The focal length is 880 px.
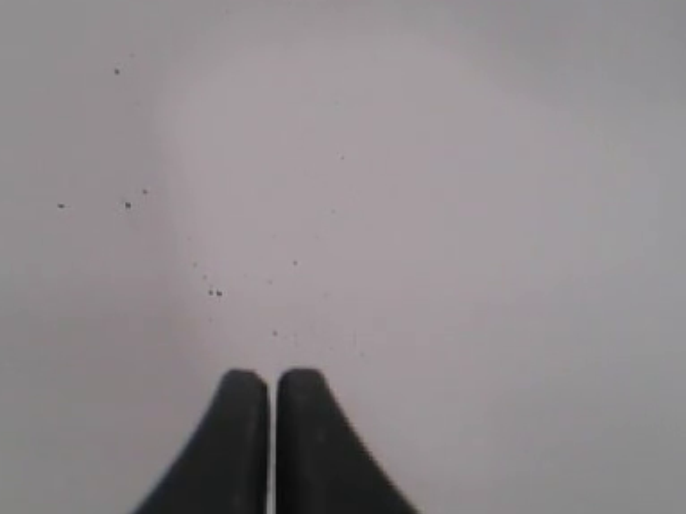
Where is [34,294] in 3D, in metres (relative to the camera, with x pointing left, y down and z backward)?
(0.352, 0.043, -0.995)

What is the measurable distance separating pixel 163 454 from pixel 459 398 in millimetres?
336

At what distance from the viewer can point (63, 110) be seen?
943mm

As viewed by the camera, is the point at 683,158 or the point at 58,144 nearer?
the point at 683,158

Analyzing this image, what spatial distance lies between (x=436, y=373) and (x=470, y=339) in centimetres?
4.5

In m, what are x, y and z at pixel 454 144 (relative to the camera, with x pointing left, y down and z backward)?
(-0.095, -0.097, -0.758)

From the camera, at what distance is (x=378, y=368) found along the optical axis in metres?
0.811

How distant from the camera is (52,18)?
36.77 inches

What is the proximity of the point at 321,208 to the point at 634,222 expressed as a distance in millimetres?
272

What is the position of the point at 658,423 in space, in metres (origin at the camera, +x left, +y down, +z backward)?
(-0.241, 0.127, -0.713)

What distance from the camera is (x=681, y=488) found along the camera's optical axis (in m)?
0.711

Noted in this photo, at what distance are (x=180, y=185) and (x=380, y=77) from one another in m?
0.243

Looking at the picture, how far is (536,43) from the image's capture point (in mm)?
719

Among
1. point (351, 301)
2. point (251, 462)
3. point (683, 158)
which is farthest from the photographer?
point (351, 301)

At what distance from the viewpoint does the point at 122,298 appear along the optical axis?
93.8 cm

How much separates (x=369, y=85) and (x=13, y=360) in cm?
54.6

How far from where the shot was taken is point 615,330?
71.8 cm

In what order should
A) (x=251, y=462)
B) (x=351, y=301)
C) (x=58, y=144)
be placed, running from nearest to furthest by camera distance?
(x=251, y=462) < (x=351, y=301) < (x=58, y=144)

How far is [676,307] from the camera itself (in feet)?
2.287

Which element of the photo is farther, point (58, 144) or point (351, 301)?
point (58, 144)

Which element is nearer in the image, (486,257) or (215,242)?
(486,257)

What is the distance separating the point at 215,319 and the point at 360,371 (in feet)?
0.536

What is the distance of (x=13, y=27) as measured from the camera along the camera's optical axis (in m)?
0.959
